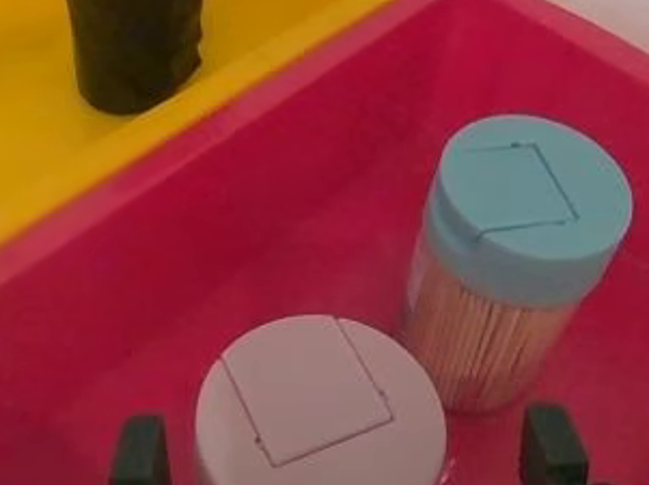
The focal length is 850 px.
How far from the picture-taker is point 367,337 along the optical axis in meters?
0.181

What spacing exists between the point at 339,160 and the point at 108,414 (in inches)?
4.53

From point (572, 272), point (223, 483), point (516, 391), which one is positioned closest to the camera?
point (223, 483)

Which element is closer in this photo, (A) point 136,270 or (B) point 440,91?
(A) point 136,270

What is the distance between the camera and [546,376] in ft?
0.899

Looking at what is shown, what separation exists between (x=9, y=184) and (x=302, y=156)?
0.114 metres

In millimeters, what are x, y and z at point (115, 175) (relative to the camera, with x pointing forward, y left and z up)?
(223, 55, 18)

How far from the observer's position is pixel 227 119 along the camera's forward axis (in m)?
0.241

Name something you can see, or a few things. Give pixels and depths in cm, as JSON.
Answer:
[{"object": "pink-lidded jar", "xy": [322, 440], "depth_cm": 16.5}, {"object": "blue-lidded jar", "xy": [518, 257], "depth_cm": 20.3}]

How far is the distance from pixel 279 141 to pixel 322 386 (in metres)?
0.106

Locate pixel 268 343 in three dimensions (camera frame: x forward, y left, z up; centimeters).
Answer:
(17.7, 1.2, -2.1)

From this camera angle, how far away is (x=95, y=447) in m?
0.242

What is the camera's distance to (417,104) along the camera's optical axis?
318 millimetres

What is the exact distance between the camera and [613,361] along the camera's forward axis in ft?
0.922

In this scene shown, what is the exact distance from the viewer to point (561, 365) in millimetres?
278

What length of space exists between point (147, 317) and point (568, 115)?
15.6 cm

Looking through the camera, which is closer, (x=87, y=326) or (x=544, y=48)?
(x=87, y=326)

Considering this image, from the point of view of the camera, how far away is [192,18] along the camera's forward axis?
1.045ft
